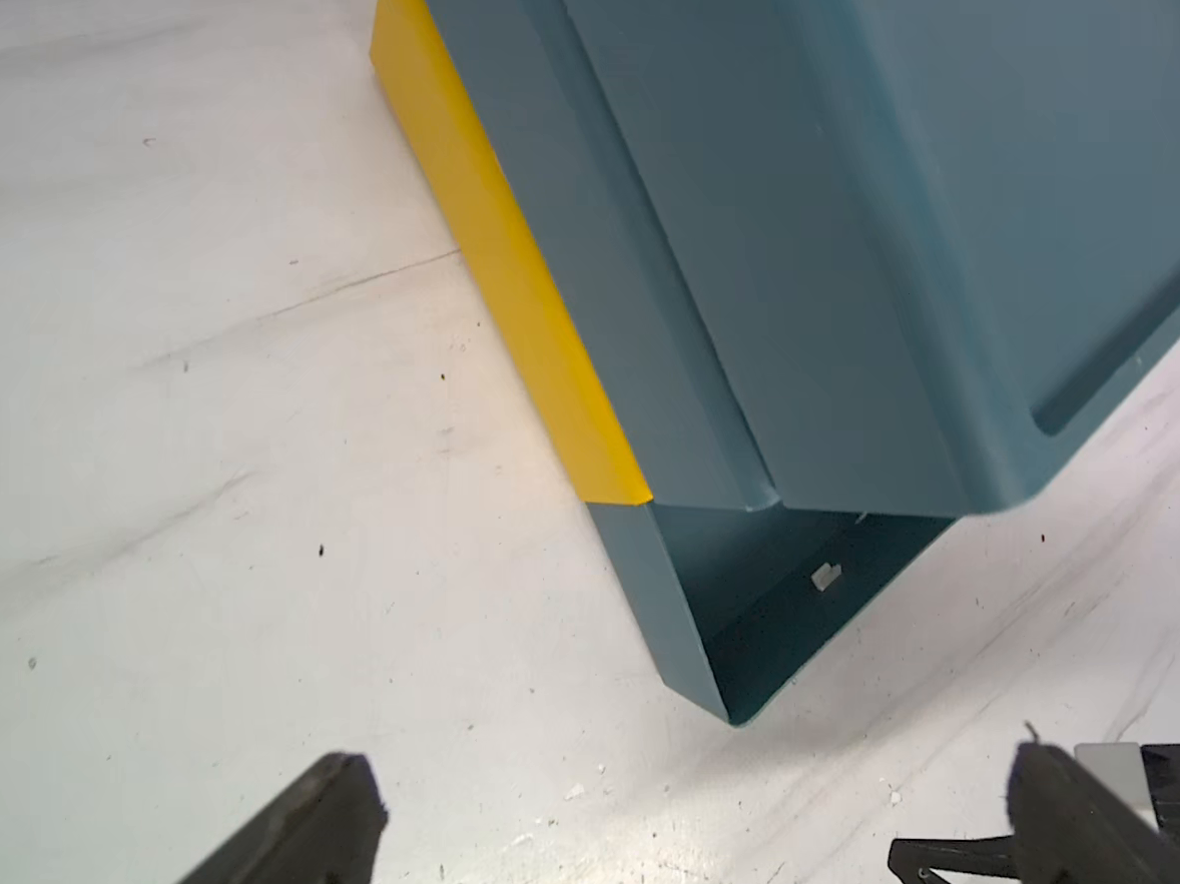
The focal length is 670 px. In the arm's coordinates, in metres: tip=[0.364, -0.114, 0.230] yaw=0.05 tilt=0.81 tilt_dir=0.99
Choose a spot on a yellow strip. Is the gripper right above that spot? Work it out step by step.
Yellow strip: pixel (422, 83)
Spot straight below the gripper: (388, 599)
Error right in the image ≈ -0.009 m (as if seen from straight overhead; perspective puts the point's pixel right of the landing spot)
Error up in the image ≈ 0.182 m
Image right, in the arm's axes = (cos(yaw), sin(yaw)) = (cos(0.05), sin(0.05)) = (0.999, 0.050)
Image up, in the arm's axes = (-sin(yaw), cos(yaw)) = (-0.050, 0.999)
Move = error right × image right + error up × image up = -0.009 × (0.999, 0.050) + 0.182 × (-0.050, 0.999) = (-0.018, 0.181) m
New position = tip + move = (0.364, -0.114) + (-0.018, 0.181) = (0.346, 0.067) m
Distance to move = √((-0.018)² + 0.181²) = 0.182 m
Lined up (within 0.02 m)? 0.182 ≥ 0.02, so no
